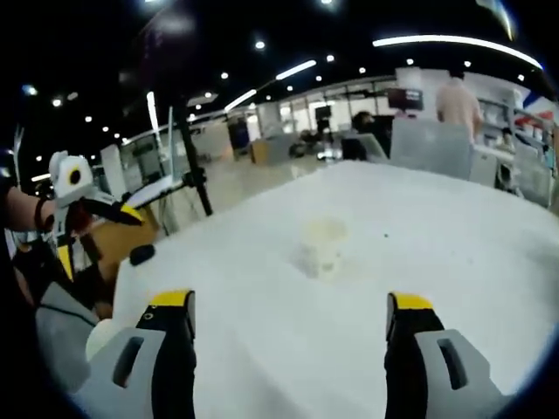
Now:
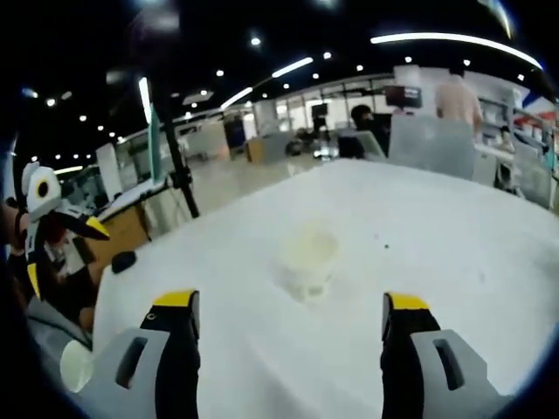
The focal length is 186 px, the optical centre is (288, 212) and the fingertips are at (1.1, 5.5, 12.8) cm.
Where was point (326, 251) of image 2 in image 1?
[333, 244]
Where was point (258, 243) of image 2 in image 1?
[274, 236]
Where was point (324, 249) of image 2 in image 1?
[332, 242]
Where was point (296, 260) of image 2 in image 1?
[306, 252]
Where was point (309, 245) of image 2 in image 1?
[318, 239]
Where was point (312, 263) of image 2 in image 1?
[320, 254]
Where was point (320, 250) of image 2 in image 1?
[328, 244]
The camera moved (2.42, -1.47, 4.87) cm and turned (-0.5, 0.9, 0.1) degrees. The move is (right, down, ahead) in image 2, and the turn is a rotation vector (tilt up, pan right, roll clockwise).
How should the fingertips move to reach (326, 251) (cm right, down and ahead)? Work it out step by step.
Same point in image 1: (333, 244)
Lens distortion: small
Without the rotation = (333, 244) rotated by (0.5, -0.9, -0.1) degrees = (330, 242)
Parallax in y = 242 - 251 = -9 px, too small to triangulate
Estimated depth ≈ 20.2 cm
Right of the camera ≈ 4.2 cm
Down from the camera ≈ 4.4 cm
Offset = (right, down, depth) - fingertips = (4.2, 4.4, 20.2) - (1.1, 5.5, 12.8) = (3.1, -1.1, 7.4) cm
Is that point where the fingertips would close? no
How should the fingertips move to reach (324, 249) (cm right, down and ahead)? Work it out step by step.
Same point in image 1: (332, 242)
Lens distortion: small
Without the rotation = (332, 242) rotated by (0.5, -0.9, -0.1) degrees = (329, 240)
Parallax in y = 240 - 249 = -9 px, too small to triangulate
Estimated depth ≈ 20.8 cm
Right of the camera = (x - centre x) * depth / focal length = (324 - 288) * 20.8 / 186 = 4.0 cm
Down from the camera = (y - centre y) * depth / focal length = (249 - 212) * 20.8 / 186 = 4.1 cm
Offset = (right, down, depth) - fingertips = (4.0, 4.1, 20.8) - (1.1, 5.5, 12.8) = (2.9, -1.4, 8.0) cm
Is that point where the fingertips would close? no
